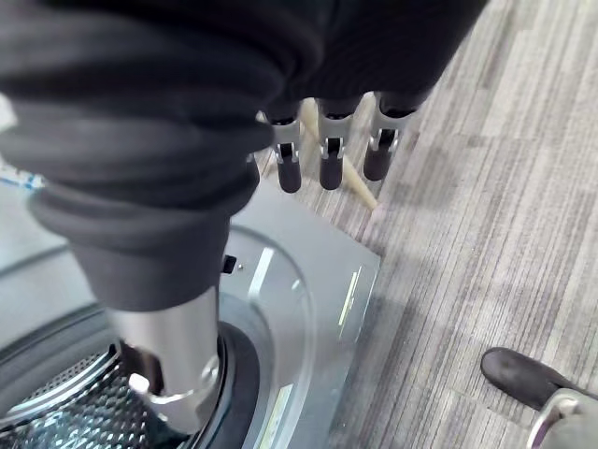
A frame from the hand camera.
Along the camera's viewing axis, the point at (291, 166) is 0.17 meters out.
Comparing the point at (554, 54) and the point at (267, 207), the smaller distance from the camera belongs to the point at (267, 207).
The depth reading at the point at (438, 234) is 0.58 meters.
